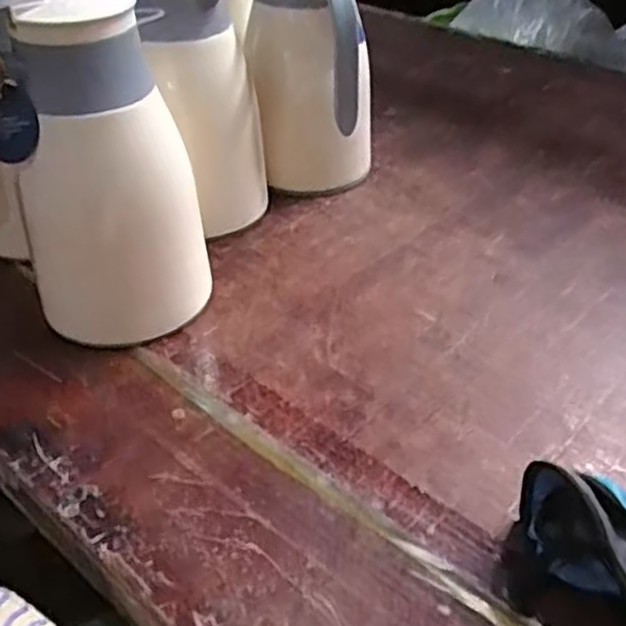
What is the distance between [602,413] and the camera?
538mm

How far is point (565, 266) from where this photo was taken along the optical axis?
2.240 feet

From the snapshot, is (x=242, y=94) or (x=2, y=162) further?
(x=242, y=94)

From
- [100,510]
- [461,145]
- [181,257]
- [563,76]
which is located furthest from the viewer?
[563,76]

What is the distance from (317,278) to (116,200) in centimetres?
18.4

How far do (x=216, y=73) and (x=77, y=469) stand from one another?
36.5cm

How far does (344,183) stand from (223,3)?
0.736 ft

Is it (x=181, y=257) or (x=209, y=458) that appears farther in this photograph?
(x=181, y=257)

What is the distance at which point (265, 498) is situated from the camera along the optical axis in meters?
0.490

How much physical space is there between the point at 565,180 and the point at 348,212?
247 mm

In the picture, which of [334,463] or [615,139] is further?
[615,139]

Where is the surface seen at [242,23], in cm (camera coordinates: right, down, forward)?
(-6.5, -26.4, 67.9)

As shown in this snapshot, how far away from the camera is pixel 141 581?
0.449 m

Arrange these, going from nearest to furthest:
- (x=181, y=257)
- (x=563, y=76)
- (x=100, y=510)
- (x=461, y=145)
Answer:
(x=100, y=510)
(x=181, y=257)
(x=461, y=145)
(x=563, y=76)

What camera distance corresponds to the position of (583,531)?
1.364ft

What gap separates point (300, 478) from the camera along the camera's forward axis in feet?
1.646

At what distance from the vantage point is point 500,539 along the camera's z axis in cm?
46.4

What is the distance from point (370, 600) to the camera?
436 mm

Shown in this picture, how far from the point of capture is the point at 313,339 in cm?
60.5

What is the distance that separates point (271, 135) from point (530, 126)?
1.122 ft

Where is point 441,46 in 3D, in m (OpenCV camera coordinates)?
(0.197, -0.410, 1.139)

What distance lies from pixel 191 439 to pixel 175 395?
0.044 metres

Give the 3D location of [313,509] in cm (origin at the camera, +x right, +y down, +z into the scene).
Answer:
(0.1, 12.3, 48.2)
